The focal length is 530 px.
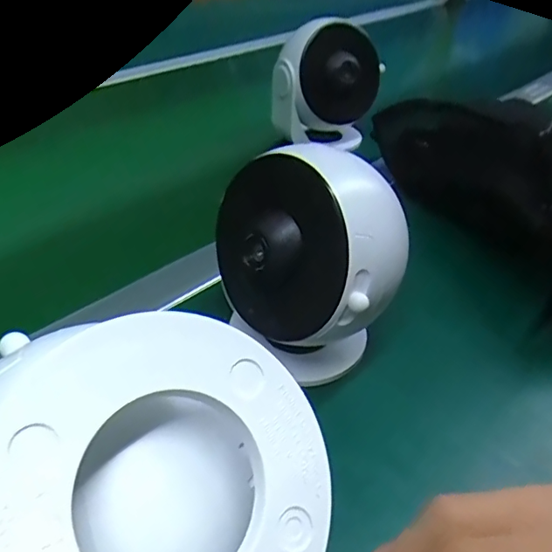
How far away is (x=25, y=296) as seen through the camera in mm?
807

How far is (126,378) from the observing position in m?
0.133

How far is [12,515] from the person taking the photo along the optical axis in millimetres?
106

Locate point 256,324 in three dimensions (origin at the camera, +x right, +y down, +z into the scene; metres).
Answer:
(-0.011, 0.027, 0.292)

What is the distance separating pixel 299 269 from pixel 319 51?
320mm

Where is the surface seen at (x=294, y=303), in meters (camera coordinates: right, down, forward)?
(0.009, 0.014, 0.268)

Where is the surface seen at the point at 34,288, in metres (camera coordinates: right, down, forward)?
(-0.369, 0.019, 0.809)

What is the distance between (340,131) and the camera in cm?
58.6

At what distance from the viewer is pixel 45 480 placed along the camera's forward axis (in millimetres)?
111

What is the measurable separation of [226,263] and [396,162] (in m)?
0.255

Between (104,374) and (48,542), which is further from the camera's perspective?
(104,374)

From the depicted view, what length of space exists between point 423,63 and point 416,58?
27 mm

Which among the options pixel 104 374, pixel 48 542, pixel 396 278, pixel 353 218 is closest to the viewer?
pixel 48 542

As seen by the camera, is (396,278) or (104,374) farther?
(396,278)

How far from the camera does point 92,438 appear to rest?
0.388 feet

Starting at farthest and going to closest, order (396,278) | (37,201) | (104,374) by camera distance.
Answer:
(37,201)
(396,278)
(104,374)

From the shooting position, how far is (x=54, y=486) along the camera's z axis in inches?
4.39

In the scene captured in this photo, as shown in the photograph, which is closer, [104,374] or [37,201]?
[104,374]

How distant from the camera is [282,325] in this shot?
0.907ft

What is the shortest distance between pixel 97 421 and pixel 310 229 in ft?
0.519

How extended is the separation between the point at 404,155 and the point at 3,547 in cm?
44.9

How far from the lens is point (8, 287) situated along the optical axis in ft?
2.653
